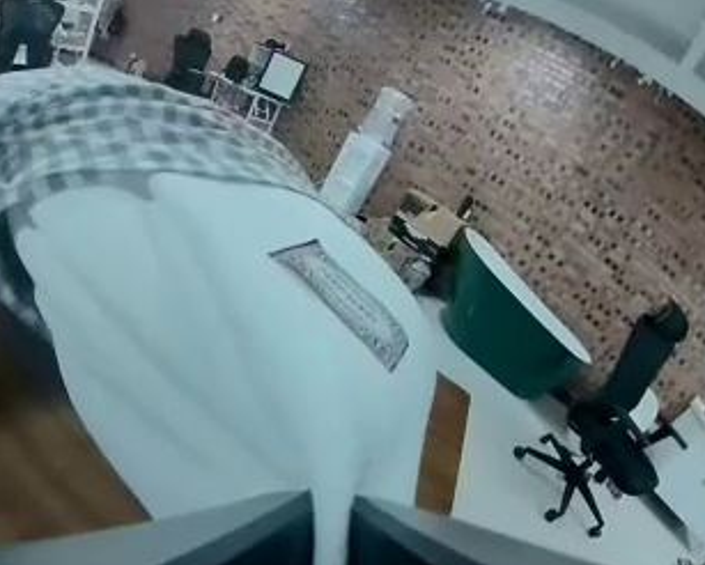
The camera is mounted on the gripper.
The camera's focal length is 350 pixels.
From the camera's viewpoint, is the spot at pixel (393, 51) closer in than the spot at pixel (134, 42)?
yes

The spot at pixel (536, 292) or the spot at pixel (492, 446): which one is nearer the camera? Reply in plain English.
That would be the spot at pixel (492, 446).

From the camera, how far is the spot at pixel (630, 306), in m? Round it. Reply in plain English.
Around 2.6 meters.

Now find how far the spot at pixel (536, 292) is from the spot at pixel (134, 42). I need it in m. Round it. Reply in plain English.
Around 7.6 meters, point to point.

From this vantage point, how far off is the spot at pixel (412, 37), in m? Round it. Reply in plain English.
It's 3.1 meters away.

